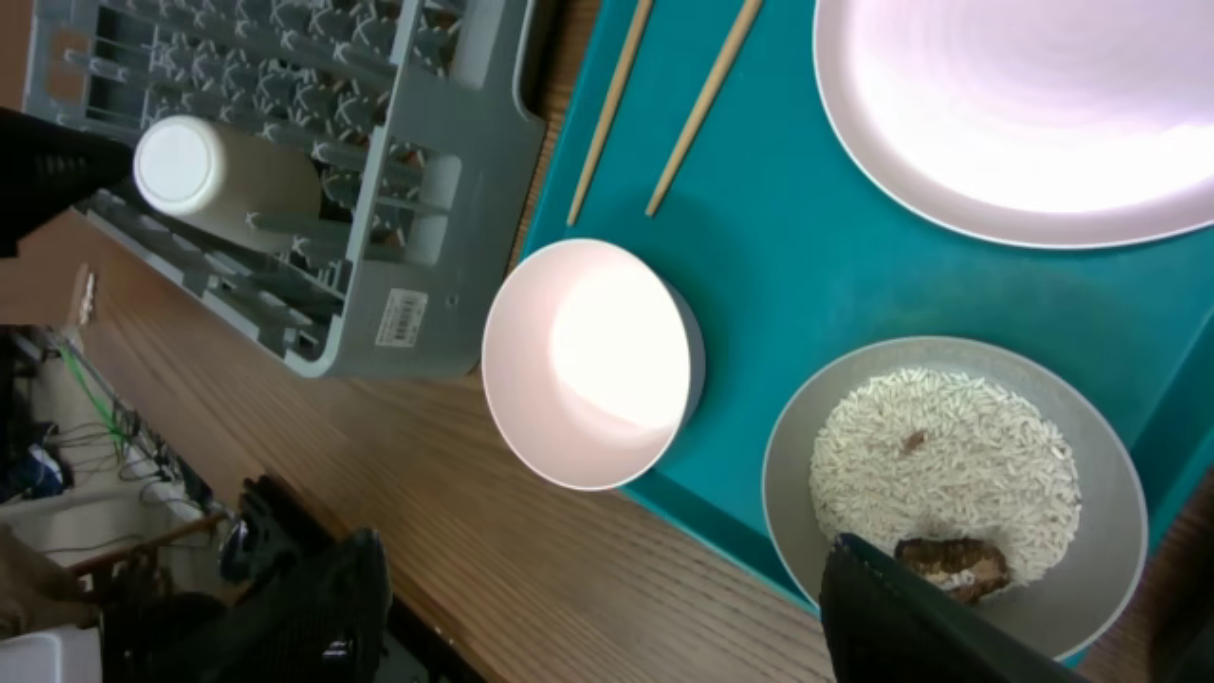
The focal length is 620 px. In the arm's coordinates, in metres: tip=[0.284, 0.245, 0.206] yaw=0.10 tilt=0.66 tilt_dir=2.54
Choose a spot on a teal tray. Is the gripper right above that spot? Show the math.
Teal tray: at (816, 274)
Spot straight below the gripper: (835, 413)
Gap right in the image: about -0.011 m
Gap up in the image: about 0.061 m
Image right, in the arm's axes = (cos(yaw), sin(yaw)) = (cos(0.10), sin(0.10)) = (0.995, 0.100)
Image up, in the arm's axes = (-sin(yaw), cos(yaw)) = (-0.100, 0.995)
Move = gap right * image right + gap up * image up = -0.011 * (0.995, 0.100) + 0.061 * (-0.100, 0.995) = (-0.017, 0.060) m
New position = tip + move = (0.284, 0.245) + (-0.017, 0.060) = (0.267, 0.305) m
Length of the move = sqrt((-0.017)^2 + 0.060^2) = 0.062 m
Lined up (within 0.02 m)? 0.062 >= 0.02, so no
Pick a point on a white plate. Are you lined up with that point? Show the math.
White plate: at (1021, 107)
Spot straight below the gripper: (835, 413)
Gap right in the image: about 0.067 m
Gap up in the image: about 0.123 m
Image right, in the arm's axes = (cos(yaw), sin(yaw)) = (cos(0.10), sin(0.10)) = (0.995, 0.100)
Image up, in the arm's axes = (-sin(yaw), cos(yaw)) = (-0.100, 0.995)
Move = gap right * image right + gap up * image up = 0.067 * (0.995, 0.100) + 0.123 * (-0.100, 0.995) = (0.054, 0.129) m
New position = tip + move = (0.284, 0.245) + (0.054, 0.129) = (0.338, 0.374) m
Length of the move = sqrt(0.054^2 + 0.129^2) = 0.140 m
Lined up (within 0.02 m)? 0.140 >= 0.02, so no
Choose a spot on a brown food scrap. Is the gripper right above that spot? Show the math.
Brown food scrap: at (934, 558)
Spot straight below the gripper: (835, 413)
Gap right in the image: about 0.040 m
Gap up in the image: about -0.050 m
Image right, in the arm's axes = (cos(yaw), sin(yaw)) = (cos(0.10), sin(0.10)) = (0.995, 0.100)
Image up, in the arm's axes = (-sin(yaw), cos(yaw)) = (-0.100, 0.995)
Move = gap right * image right + gap up * image up = 0.040 * (0.995, 0.100) + (-0.050) * (-0.100, 0.995) = (0.045, -0.046) m
New position = tip + move = (0.284, 0.245) + (0.045, -0.046) = (0.329, 0.199) m
Length of the move = sqrt(0.045^2 + (-0.046)^2) = 0.064 m
Lined up (within 0.02 m)? 0.064 >= 0.02, so no
